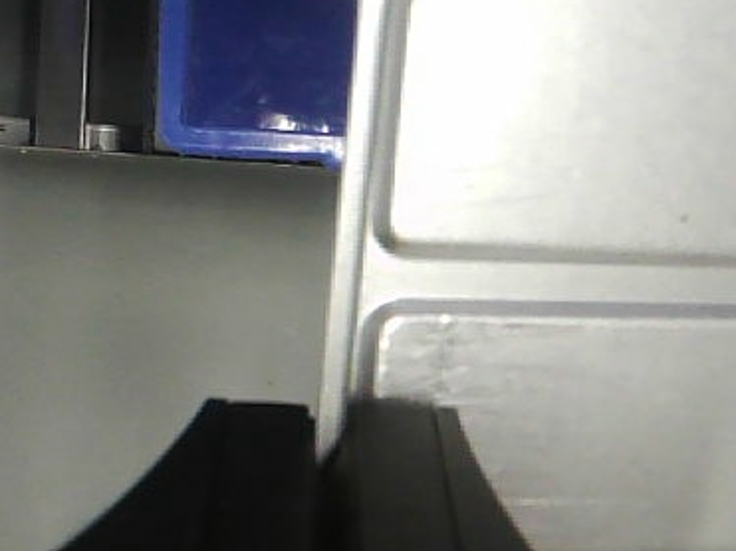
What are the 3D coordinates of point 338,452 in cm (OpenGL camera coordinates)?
(-0.3, -2.0, -11.3)

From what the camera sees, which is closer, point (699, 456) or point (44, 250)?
point (699, 456)

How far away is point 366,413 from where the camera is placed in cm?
11.8

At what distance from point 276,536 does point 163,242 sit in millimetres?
871

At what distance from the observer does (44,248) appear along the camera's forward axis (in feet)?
3.022

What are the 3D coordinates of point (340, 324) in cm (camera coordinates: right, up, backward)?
(-0.4, -0.6, -12.3)

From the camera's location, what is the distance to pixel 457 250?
12.9 centimetres

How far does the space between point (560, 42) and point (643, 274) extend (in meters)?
0.034

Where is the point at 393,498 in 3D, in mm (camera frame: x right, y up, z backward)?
(2, -22, -97)

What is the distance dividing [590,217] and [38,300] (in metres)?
0.861

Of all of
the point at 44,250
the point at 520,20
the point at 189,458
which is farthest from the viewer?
the point at 44,250

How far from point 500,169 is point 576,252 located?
16mm

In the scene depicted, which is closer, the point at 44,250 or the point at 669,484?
the point at 669,484

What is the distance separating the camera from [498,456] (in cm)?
13.9

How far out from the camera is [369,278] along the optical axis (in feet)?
0.412

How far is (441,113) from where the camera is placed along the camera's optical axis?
125 millimetres

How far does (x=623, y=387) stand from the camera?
141mm

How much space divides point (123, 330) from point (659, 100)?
844mm

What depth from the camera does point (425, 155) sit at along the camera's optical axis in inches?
4.93

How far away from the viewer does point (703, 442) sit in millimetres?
148

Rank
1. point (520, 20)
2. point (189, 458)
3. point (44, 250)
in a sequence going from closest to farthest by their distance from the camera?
point (189, 458) → point (520, 20) → point (44, 250)

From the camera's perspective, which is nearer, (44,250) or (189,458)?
(189,458)
